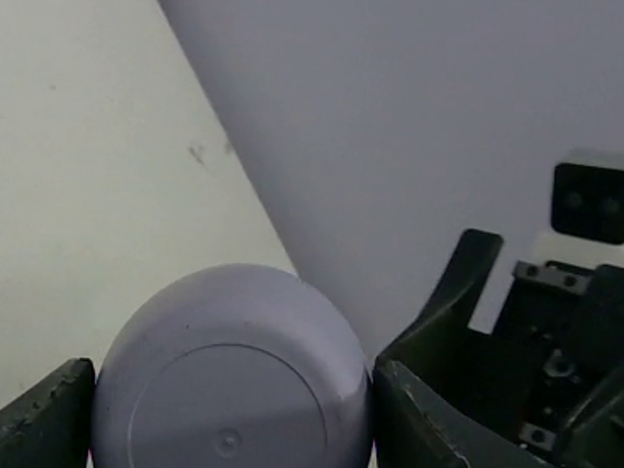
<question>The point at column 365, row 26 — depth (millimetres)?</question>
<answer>836</answer>
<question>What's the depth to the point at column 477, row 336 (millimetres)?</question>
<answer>343</answer>
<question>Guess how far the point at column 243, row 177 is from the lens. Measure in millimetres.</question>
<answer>844</answer>
